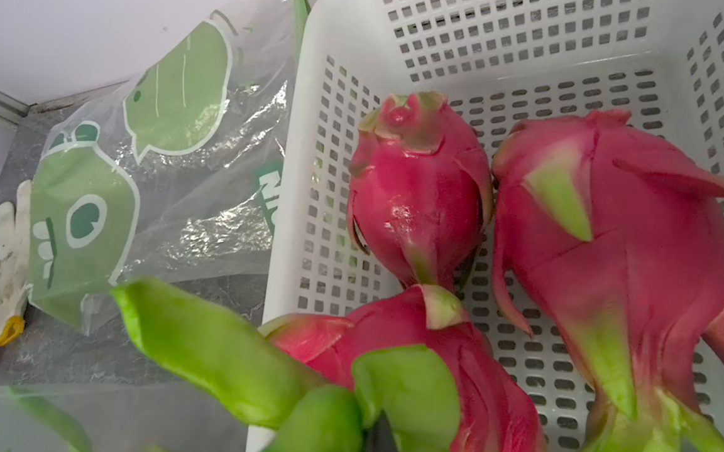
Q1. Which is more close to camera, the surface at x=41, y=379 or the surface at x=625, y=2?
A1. It's the surface at x=625, y=2.

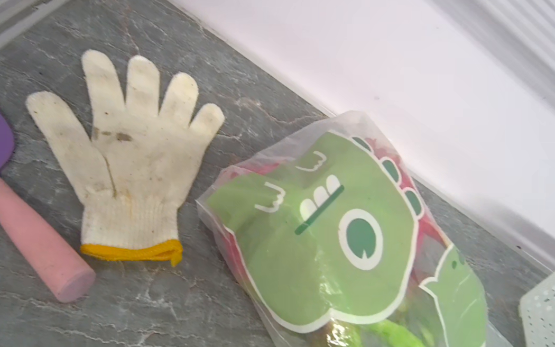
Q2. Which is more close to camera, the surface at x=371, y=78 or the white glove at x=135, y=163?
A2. It's the white glove at x=135, y=163.

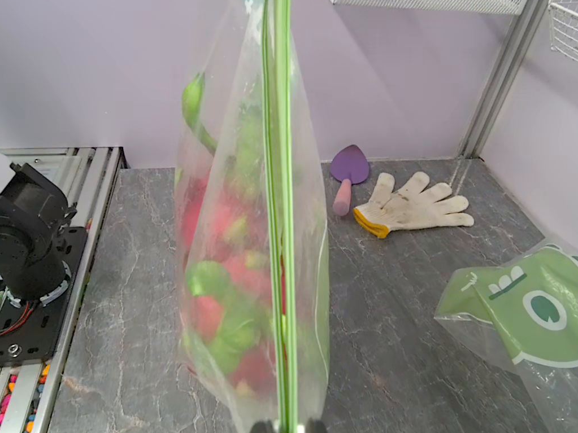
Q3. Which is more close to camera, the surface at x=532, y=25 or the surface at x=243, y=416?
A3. It's the surface at x=243, y=416.

